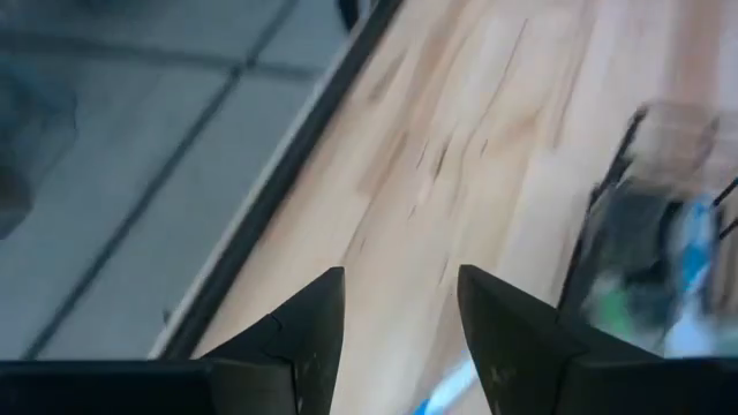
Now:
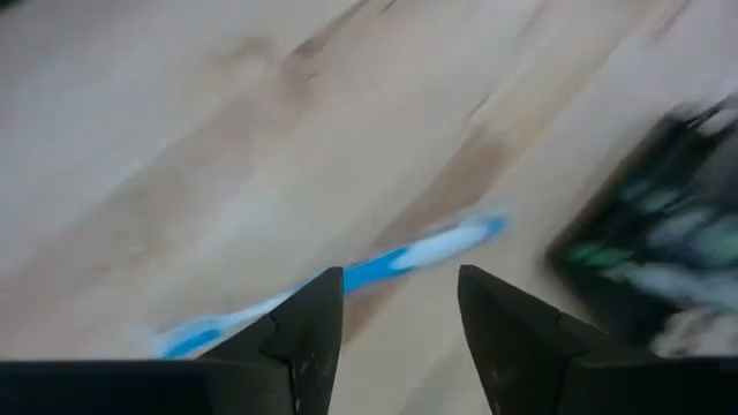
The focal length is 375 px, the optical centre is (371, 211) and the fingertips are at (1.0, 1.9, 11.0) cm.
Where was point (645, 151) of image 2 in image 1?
[594, 218]
